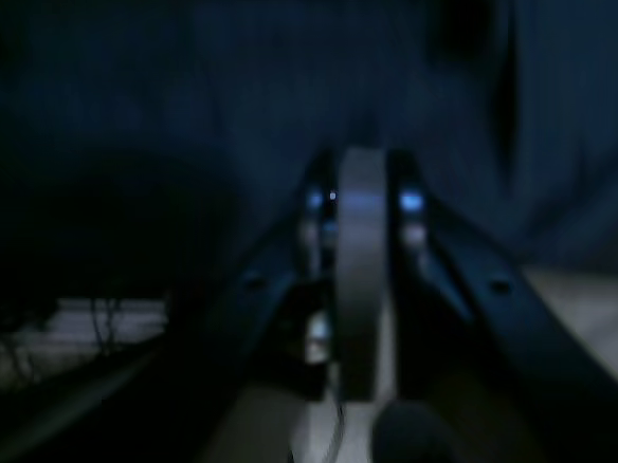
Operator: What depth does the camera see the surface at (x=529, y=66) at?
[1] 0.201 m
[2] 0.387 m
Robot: [1]
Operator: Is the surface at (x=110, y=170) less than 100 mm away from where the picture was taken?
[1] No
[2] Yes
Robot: [1]
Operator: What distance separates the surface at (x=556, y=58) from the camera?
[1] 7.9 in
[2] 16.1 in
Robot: [1]
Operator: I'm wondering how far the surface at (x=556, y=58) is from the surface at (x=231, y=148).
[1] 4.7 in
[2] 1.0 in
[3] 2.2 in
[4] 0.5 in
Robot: [1]
